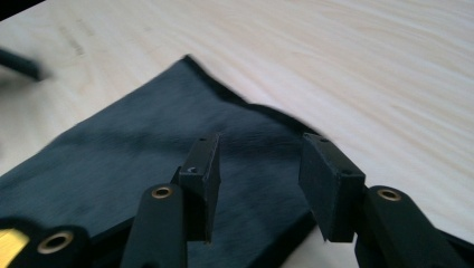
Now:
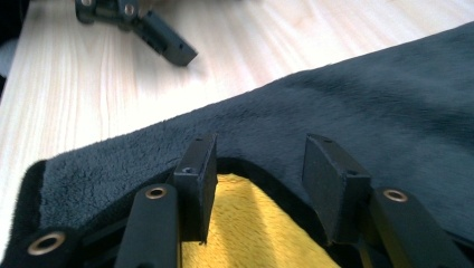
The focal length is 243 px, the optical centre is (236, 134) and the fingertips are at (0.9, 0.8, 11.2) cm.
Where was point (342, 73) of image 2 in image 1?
[84, 127]
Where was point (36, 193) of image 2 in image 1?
out of view
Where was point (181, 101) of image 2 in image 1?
out of view
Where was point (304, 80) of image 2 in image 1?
[64, 140]
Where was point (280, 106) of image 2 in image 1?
[47, 165]
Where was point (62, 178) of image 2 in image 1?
out of view
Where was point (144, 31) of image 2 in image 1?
out of view
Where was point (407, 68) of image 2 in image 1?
[130, 109]
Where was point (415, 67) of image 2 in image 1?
[135, 106]
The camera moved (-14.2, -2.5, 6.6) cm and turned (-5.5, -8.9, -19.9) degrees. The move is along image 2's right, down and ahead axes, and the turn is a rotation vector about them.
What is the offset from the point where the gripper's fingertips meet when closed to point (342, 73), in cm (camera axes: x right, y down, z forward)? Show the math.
Same point in image 1: (84, 127)
Lens distortion: small
With the camera's turn undone = (84, 127) rotated by (5.5, 8.9, 19.9) degrees = (144, 63)
Disparity in x = 144 - 342 = -198 px
Pixels from centre = 144 - 236 = -92 px
Depth = (focal length × move right - pixels from centre × move ahead) / disparity = (243 × (-14.2) - (-92) × 6.6) / (-198) = (-3450.6 - (-607.2)) / (-198) = -2843.4 / (-198) = 14.4 cm
Right of the camera = (x - centre x) × depth / focal length = (342 - 236) × 14.4 / 243 = 6.3 cm
Down from the camera = (y - centre y) × depth / focal length = (73 - 134) × 14.4 / 243 = -3.6 cm
Offset = (right, down, depth) - fingertips = (6.3, -3.6, 14.4) - (0.9, 0.8, 11.2) = (5.4, -4.4, 3.2) cm
Between the fingers? no
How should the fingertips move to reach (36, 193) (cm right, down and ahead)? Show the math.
Same point in image 1: out of view, so can't triangulate
Estimated depth ≈ 12.0 cm
Right of the camera = (x - centre x) × depth / focal length = (36 - 236) × 12.0 / 243 = -9.9 cm
Down from the camera = (y - centre y) × depth / focal length = (193 - 134) × 12.0 / 243 = 2.9 cm
Offset = (right, down, depth) - fingertips = (-9.9, 2.9, 12.0) - (0.9, 0.8, 11.2) = (-10.8, 2.1, 0.8) cm
Between the fingers? no
